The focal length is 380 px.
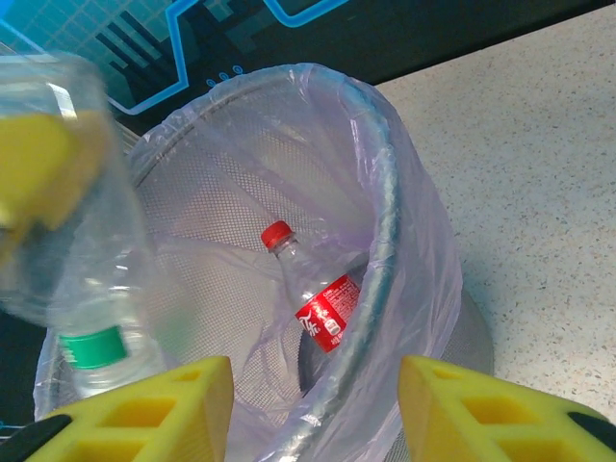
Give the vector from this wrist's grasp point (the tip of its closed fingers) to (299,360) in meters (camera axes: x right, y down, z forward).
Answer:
(-0.012, 0.108, 0.334)

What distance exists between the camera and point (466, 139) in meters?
0.470

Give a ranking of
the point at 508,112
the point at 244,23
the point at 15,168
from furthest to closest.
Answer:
the point at 244,23 → the point at 508,112 → the point at 15,168

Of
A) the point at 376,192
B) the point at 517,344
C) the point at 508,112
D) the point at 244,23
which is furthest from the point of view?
the point at 244,23

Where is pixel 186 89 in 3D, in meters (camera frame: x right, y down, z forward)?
(-0.241, -0.283, 0.733)

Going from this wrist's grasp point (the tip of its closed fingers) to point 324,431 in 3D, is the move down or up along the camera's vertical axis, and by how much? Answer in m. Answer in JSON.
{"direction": "down", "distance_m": 0.029}

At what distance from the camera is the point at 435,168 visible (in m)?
0.477

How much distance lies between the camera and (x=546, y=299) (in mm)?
344

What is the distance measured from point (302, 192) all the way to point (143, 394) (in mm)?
264

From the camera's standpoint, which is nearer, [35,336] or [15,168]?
[15,168]

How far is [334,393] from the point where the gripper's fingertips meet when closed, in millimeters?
35

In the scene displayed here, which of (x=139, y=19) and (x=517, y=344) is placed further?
(x=139, y=19)

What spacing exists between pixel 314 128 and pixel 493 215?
0.845 ft

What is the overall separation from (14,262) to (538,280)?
393 millimetres

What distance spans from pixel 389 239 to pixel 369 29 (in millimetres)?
500

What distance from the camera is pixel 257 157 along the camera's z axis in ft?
1.004

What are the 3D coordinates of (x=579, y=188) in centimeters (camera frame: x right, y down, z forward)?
(26.7, -4.6, 36.8)

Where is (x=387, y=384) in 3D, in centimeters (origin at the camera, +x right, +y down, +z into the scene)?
(2.9, 5.6, 14.1)

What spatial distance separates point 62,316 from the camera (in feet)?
0.538

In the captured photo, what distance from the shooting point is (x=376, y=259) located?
13.5 cm

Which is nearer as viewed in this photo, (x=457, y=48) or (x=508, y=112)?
(x=508, y=112)

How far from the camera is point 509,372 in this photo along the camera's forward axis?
1.100 feet

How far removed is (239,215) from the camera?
0.350m

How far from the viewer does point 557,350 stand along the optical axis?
1.056 feet

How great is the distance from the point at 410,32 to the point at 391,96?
92mm

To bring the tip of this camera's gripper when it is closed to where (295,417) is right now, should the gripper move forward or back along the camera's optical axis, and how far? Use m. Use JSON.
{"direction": "forward", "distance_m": 0.032}
